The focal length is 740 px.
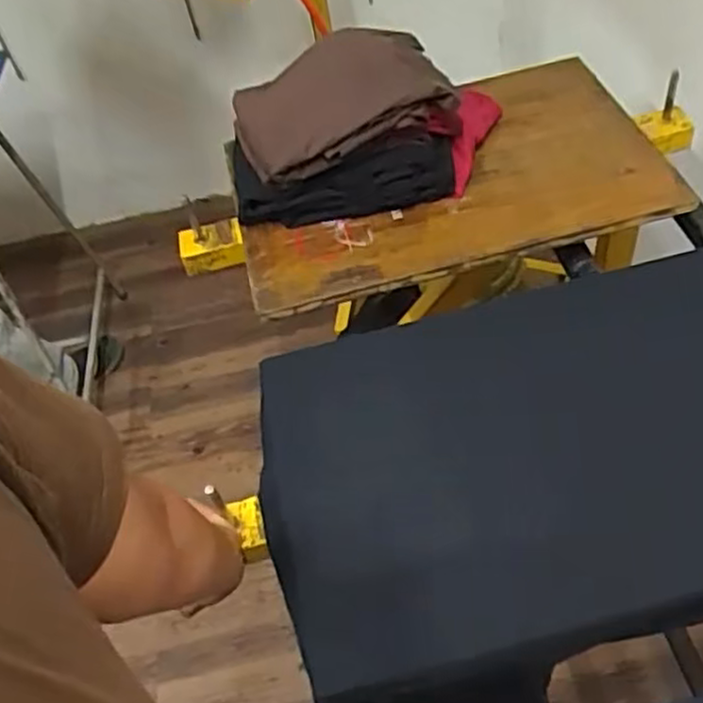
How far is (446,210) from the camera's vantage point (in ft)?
3.40

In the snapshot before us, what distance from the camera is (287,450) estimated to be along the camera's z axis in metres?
0.83

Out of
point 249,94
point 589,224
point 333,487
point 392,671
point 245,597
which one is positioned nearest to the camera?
point 392,671

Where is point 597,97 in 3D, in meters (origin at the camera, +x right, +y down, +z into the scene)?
(0.402, -0.412, 1.203)

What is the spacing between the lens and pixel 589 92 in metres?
1.19

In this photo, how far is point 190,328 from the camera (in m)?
2.19

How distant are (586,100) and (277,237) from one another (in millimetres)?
560

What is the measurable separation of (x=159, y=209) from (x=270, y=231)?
145.2 centimetres

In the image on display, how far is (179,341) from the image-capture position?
2180 mm

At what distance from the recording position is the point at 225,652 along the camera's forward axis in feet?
4.95

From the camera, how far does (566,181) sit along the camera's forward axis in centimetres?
104.4

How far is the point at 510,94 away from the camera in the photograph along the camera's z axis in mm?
1237

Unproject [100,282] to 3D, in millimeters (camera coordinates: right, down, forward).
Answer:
(-735, -200, 2218)

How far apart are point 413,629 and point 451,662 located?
5.4 centimetres

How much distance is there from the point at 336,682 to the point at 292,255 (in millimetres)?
572

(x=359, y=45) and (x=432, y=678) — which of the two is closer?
(x=432, y=678)

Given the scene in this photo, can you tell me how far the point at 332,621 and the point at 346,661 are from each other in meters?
0.05

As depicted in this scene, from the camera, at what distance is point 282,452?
832 millimetres

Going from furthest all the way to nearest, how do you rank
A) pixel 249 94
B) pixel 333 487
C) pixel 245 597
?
pixel 245 597 > pixel 249 94 > pixel 333 487

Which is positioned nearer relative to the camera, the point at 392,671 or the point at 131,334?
the point at 392,671

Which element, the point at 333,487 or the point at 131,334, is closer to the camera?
the point at 333,487

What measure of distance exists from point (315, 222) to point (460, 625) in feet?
1.91

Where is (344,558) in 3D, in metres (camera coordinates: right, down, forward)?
(-0.007, 0.216, 0.759)
